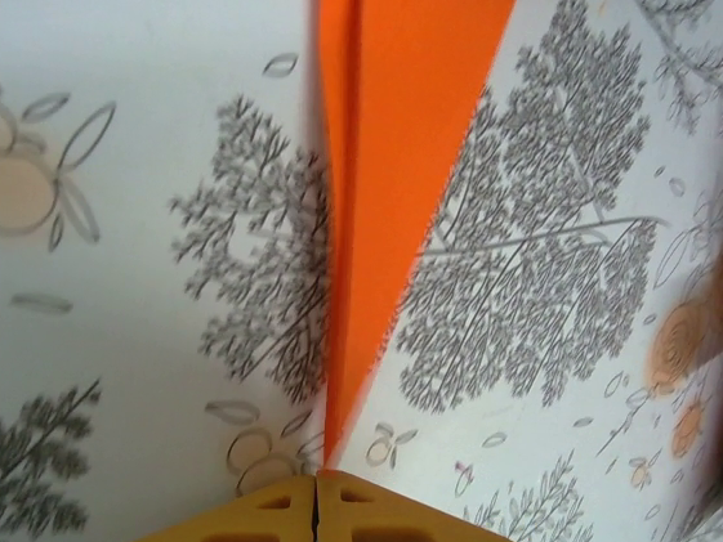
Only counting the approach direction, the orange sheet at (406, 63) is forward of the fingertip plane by 22 mm.
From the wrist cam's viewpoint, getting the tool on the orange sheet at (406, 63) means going up.
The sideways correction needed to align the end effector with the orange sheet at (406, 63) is 14 mm right.
